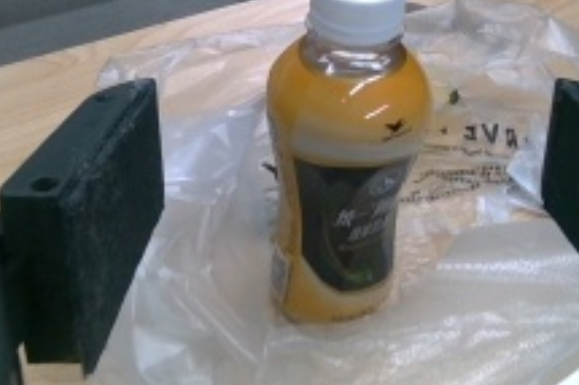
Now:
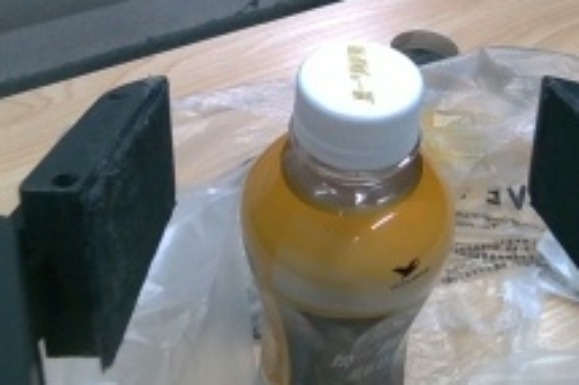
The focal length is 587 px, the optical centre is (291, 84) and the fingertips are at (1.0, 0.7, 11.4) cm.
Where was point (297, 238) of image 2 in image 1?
[312, 103]
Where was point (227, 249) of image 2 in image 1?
[246, 157]
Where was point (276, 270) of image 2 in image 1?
[294, 135]
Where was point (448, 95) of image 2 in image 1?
[430, 38]
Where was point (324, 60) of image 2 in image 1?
out of view
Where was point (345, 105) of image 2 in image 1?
out of view
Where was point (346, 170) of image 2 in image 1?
[349, 47]
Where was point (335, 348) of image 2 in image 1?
[339, 203]
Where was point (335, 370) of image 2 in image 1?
[338, 229]
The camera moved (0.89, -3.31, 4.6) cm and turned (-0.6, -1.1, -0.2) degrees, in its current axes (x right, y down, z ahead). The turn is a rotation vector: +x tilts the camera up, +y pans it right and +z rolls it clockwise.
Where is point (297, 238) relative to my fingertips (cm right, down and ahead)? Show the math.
In image 1: (312, 103)
Lens distortion: small
With the camera's turn undone = (312, 103) rotated by (0.6, 1.1, 0.2) degrees = (323, 97)
Shift in y = 97 - 238 = -141 px
Pixels from centre = 97 - 84 = 13 px
Depth = (focal length · move down - pixels from centre · move ahead) / shift = (587 · (-3.31) - 13 · 4.6) / (-141) = (-1942.97 - 59.8) / (-141) = -2002.77 / (-141) = 14.2 cm
Right of the camera = (x - centre x) · depth / focal length = (297 - 291) · 14.2 / 587 = 0.1 cm
Down from the camera = (y - centre y) · depth / focal length = (238 - 84) · 14.2 / 587 = 3.7 cm
Offset = (right, down, depth) - fingertips = (0.1, 3.7, 14.2) - (1.0, 0.7, 11.4) = (-0.9, 3.0, 2.8) cm
Between the fingers? no
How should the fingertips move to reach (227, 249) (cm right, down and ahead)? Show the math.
In image 1: (246, 157)
Lens distortion: small
With the camera's turn undone = (246, 157) rotated by (0.6, 1.1, 0.2) degrees = (257, 151)
Shift in y = 151 - 249 = -98 px
Pixels from centre = 151 - 84 = 67 px
Depth = (focal length · move down - pixels from centre · move ahead) / shift = (587 · (-3.31) - 67 · 4.6) / (-98) = (-1942.97 - 308.2) / (-98) = -2251.17 / (-98) = 23.0 cm
Right of the camera = (x - centre x) · depth / focal length = (227 - 291) · 23.0 / 587 = -2.5 cm
Down from the camera = (y - centre y) · depth / focal length = (249 - 84) · 23.0 / 587 = 6.5 cm
Offset = (right, down, depth) - fingertips = (-2.5, 6.5, 23.0) - (1.0, 0.7, 11.4) = (-3.5, 5.8, 11.6) cm
Between the fingers? no
